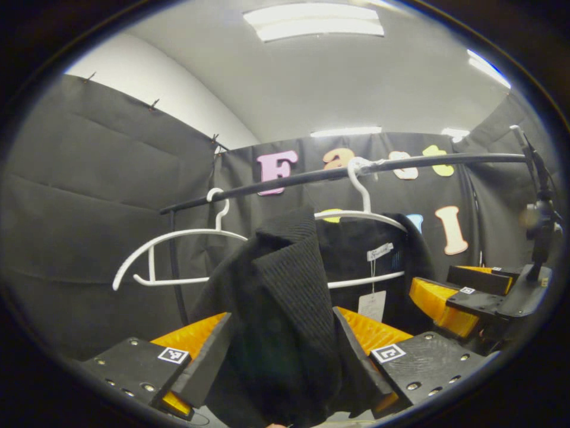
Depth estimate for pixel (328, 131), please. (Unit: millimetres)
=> Around 2730 mm
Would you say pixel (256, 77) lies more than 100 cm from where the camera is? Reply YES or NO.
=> YES
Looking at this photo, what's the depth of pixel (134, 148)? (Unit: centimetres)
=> Around 73.7 cm
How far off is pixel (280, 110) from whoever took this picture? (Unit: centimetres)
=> Around 233.1 cm
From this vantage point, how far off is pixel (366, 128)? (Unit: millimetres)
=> Around 2540 mm
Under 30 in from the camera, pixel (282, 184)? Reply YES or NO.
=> YES
